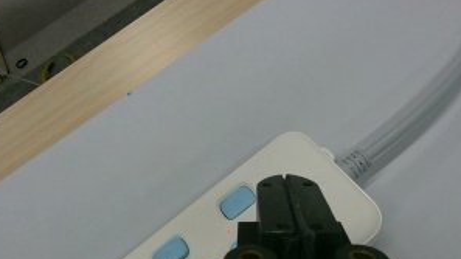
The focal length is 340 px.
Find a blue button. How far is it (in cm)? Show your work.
Position in the image: (238, 202)
Edge pixels: (222, 214), (251, 191)
Size in pixels = sqrt((251 - 222)^2 + (214 - 191)^2) = 37 px
Real size: about 1.9 cm
Distance = focal length * real size / size in pixels = 340 * 1.9 / 37 = 17.5 cm
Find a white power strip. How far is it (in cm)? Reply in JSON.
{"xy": [165, 230], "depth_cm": 17.4}
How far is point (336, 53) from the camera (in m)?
0.230
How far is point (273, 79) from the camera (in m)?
0.233
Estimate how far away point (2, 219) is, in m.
0.239
